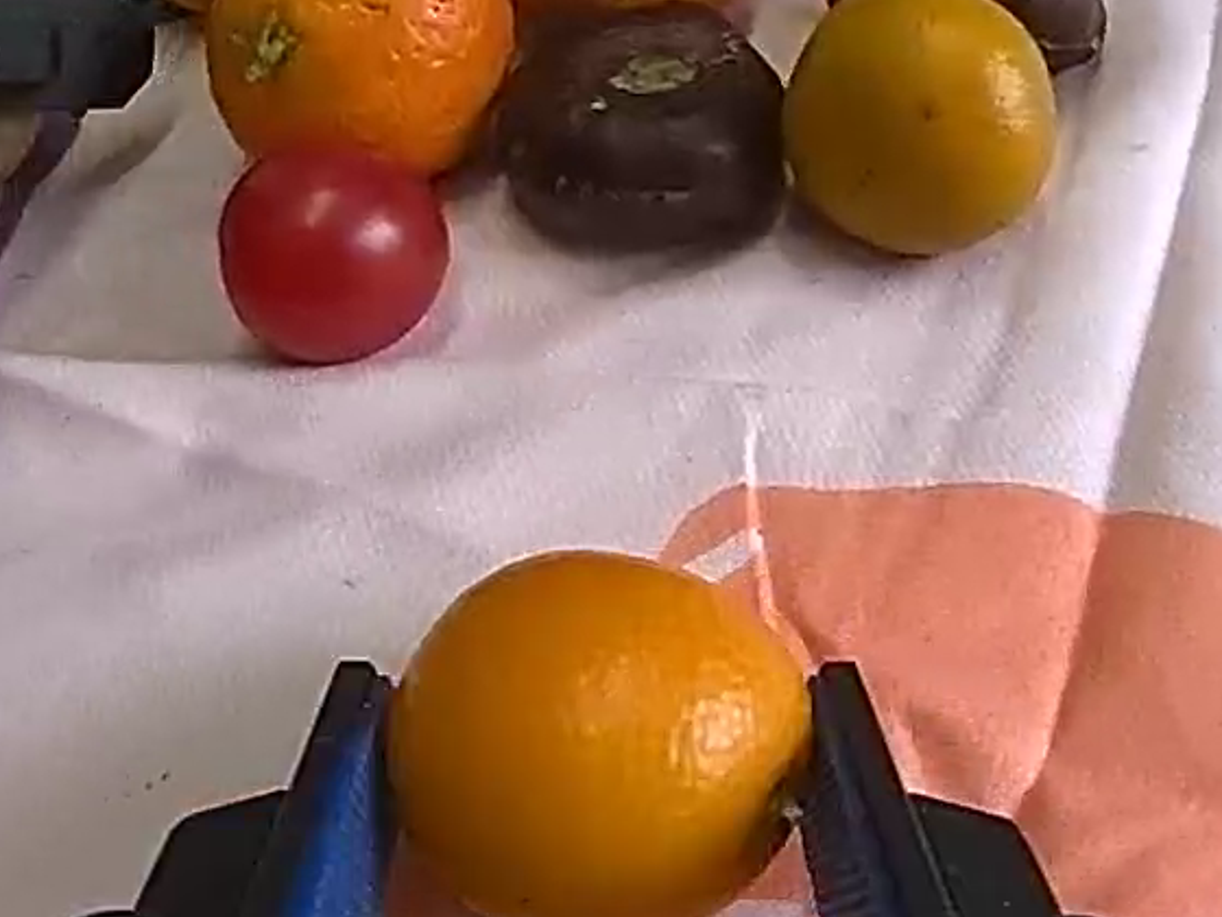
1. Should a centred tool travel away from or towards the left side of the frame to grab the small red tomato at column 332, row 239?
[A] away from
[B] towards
[B] towards
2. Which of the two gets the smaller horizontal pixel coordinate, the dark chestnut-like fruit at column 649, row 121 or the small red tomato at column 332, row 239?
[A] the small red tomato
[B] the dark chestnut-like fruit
[A] the small red tomato
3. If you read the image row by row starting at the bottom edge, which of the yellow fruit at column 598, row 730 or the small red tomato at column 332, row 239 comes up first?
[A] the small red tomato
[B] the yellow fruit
[B] the yellow fruit
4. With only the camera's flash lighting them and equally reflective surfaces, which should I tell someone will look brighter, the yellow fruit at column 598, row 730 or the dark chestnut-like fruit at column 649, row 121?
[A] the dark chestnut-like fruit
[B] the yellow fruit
[B] the yellow fruit
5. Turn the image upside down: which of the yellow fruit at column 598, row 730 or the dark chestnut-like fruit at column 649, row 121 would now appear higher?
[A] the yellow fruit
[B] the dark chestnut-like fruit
[A] the yellow fruit
